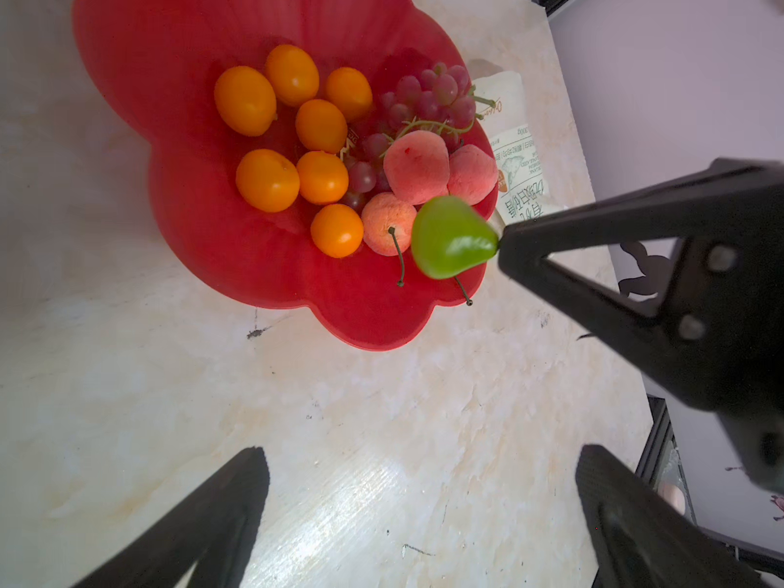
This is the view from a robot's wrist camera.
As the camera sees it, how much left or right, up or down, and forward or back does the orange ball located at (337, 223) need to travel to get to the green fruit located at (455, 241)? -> right: 6.4 centimeters, down: 1.9 centimeters, back: 8.0 centimeters
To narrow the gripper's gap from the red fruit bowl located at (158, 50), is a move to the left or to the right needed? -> left
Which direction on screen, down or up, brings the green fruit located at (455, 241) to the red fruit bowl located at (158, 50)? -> up
